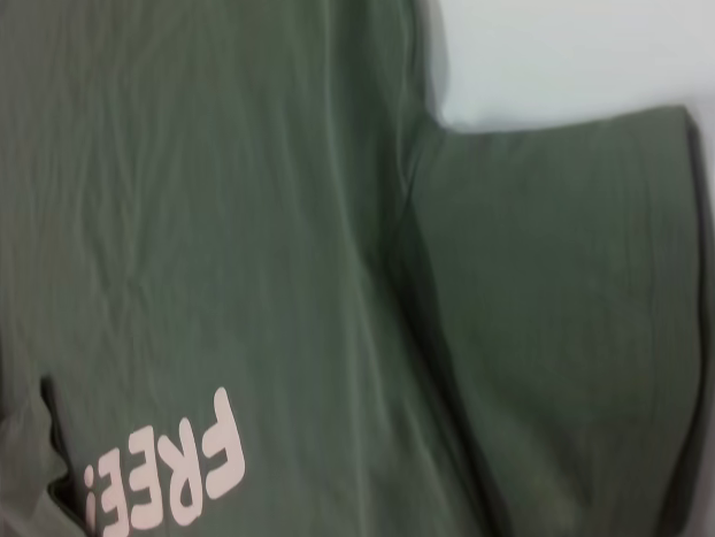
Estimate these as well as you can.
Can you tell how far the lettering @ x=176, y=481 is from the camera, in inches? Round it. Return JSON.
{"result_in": 14}
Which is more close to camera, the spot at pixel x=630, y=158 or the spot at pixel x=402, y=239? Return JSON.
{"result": "spot at pixel x=630, y=158"}
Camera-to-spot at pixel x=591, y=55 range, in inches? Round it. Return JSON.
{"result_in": 8}
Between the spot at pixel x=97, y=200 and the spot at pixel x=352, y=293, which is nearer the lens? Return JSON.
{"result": "spot at pixel x=352, y=293"}
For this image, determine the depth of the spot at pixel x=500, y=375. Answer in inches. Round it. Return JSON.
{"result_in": 9}
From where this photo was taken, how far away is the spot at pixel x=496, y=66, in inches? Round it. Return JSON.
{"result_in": 9}
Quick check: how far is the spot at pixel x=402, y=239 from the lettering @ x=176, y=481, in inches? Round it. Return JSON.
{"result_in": 8}
